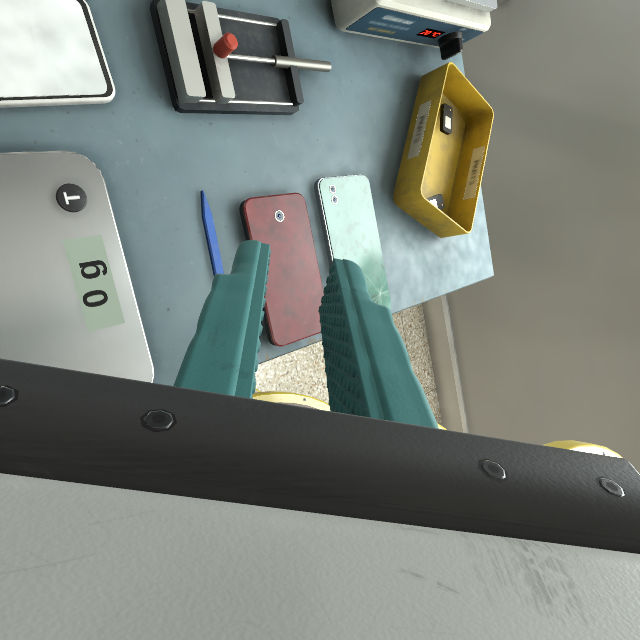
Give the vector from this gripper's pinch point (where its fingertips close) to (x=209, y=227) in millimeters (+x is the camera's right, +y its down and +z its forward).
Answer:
(-78, -58, 199)

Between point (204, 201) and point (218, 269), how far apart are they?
5.4cm

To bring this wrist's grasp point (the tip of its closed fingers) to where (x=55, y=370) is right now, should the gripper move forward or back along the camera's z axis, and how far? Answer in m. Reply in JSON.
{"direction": "back", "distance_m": 0.114}

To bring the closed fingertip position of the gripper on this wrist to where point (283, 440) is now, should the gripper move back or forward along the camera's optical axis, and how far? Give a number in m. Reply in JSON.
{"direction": "back", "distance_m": 0.116}

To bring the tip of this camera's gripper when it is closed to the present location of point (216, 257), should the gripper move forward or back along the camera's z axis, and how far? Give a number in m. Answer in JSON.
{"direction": "forward", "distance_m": 0.203}

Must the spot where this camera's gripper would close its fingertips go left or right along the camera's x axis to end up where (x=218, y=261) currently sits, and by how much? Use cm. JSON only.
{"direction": "left", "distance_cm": 7.2}

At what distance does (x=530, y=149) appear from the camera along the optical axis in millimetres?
1312

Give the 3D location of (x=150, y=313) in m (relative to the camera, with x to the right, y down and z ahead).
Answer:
(-0.125, -0.005, 0.357)

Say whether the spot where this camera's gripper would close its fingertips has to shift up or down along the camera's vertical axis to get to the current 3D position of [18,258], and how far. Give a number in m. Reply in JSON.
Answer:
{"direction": "up", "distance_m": 0.021}

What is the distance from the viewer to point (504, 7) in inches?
50.01

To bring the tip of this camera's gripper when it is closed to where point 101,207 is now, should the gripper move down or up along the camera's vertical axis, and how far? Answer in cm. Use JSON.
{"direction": "up", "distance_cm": 5.9}

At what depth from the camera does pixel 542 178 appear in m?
1.307

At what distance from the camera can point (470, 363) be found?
5.350 feet

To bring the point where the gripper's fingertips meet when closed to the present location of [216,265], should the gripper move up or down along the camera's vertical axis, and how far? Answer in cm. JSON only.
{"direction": "up", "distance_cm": 2.8}

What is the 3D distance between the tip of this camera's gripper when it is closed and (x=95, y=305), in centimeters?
18.9

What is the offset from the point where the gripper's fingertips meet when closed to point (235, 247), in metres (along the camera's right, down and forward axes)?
(-0.061, -0.045, 0.218)

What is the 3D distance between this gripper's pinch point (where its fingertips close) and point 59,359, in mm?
197

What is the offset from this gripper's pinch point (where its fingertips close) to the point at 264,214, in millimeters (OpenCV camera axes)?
(-38, -74, 224)
